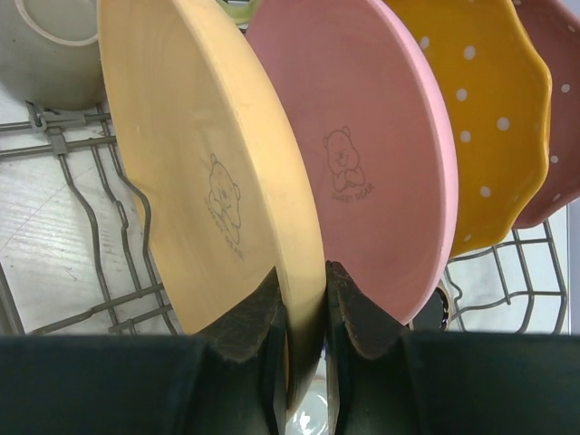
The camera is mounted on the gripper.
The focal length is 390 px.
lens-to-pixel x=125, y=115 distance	9 inches
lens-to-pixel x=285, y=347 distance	4 inches
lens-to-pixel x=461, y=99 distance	10 inches
